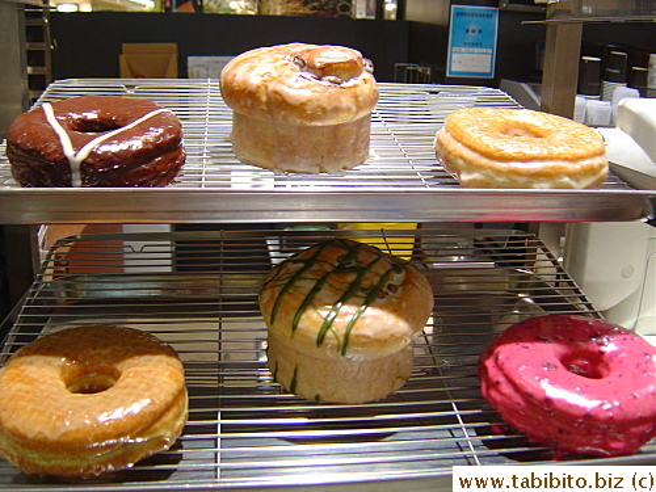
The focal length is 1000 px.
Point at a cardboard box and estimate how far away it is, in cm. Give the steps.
Location: (148, 61)
Opposite edges: (118, 61), (176, 61)
Size in the image = 176 − 118 = 58 px
Real size ≈ 13.0 cm
Distance = focal length × real size / size in the image = 1000 × 13.0 / 58 = 224.1 cm
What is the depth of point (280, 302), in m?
1.238
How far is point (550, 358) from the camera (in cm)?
119.9
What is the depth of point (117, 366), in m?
1.189
